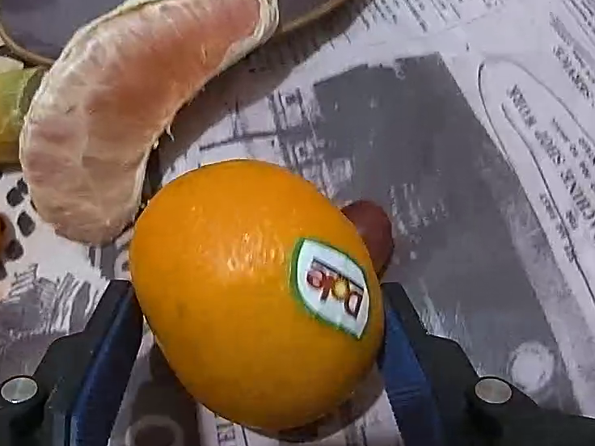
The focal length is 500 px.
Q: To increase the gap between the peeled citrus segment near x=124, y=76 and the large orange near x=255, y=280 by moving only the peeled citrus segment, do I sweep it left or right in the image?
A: left
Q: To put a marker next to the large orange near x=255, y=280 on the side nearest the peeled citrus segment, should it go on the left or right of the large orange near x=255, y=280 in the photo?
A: left
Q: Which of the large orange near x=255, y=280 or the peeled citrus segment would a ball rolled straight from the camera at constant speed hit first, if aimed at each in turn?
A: the large orange
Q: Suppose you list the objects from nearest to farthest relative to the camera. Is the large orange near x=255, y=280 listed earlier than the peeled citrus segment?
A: yes
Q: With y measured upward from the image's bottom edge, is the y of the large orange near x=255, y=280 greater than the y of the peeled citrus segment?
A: no
